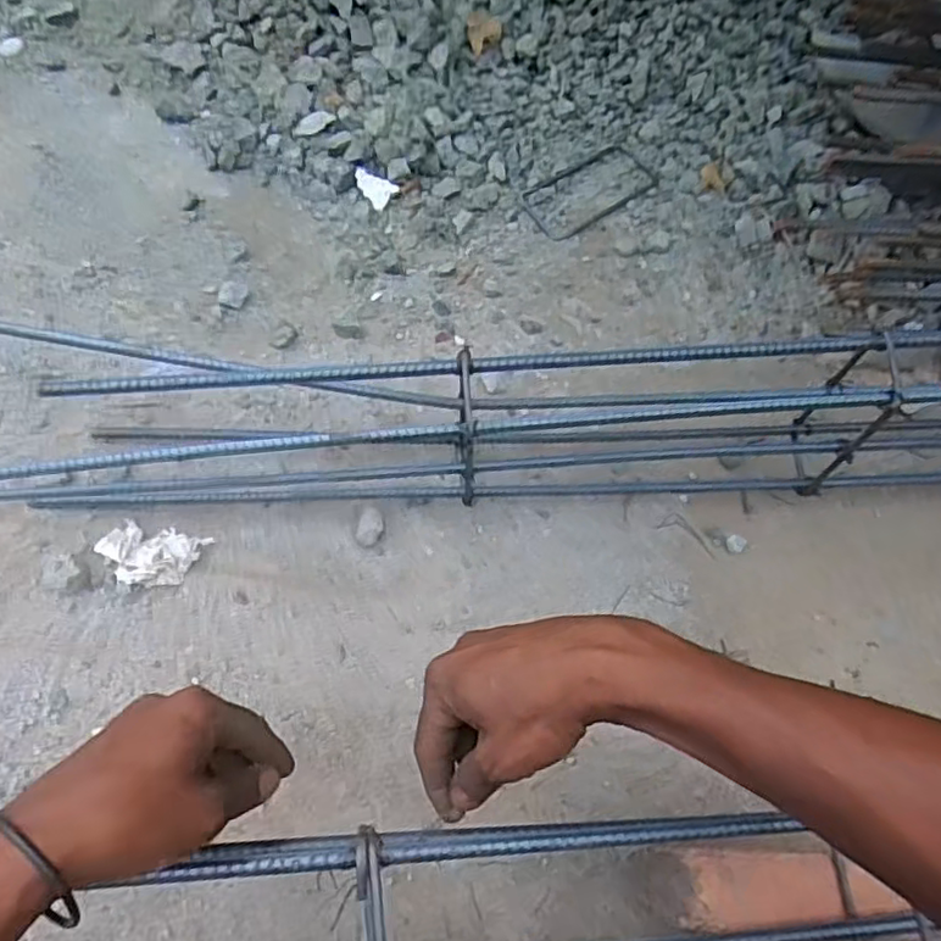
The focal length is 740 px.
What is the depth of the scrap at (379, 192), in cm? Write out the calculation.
Edges: (355, 170), (390, 200)
Physical size ≈ 4.7 cm
Size in the image = sqrt((390 - 355)^2 + (200 - 170)^2) = 46 px
Distance = focal length * physical size / size in the image = 740 * 4.7 / 46 = 75.6 cm
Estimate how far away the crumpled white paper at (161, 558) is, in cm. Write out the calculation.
Edges: (92, 548), (193, 565)
Physical size ≈ 7.7 cm
Size in the image = sqrt((193 - 92)^2 + (565 - 548)^2) = 102 px
Distance = focal length * physical size / size in the image = 740 * 7.7 / 102 = 55.9 cm
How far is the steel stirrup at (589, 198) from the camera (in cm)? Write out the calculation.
Edges: (533, 223), (641, 161)
Physical size ≈ 13.0 cm
Size in the image = sqrt((641 - 533)^2 + (223 - 161)^2) = 125 px
Distance = focal length * physical size / size in the image = 740 * 13.0 / 125 = 77.0 cm
